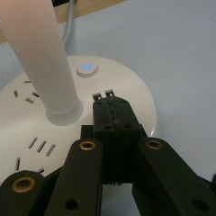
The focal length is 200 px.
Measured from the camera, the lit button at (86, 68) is 0.14 meters away.
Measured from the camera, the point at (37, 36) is 0.07 meters away.
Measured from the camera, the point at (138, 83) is 0.14 meters away.
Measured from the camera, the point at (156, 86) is 0.17 meters away.
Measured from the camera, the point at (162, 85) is 0.17 meters away.
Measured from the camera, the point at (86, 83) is 0.14 meters away.
